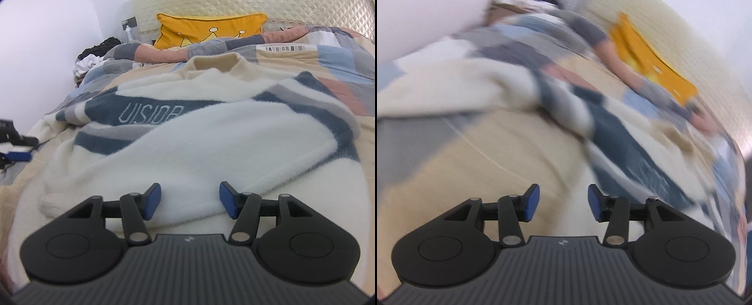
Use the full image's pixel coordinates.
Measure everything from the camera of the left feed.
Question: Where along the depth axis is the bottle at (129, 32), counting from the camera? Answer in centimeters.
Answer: 113.2 cm

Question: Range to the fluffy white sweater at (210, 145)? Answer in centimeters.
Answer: 18.5 cm

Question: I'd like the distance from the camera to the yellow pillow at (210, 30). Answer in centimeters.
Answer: 79.4 cm

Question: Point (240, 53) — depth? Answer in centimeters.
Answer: 56.7 cm

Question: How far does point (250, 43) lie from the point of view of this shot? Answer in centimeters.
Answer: 58.8 cm

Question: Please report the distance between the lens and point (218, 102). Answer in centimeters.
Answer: 30.8 cm

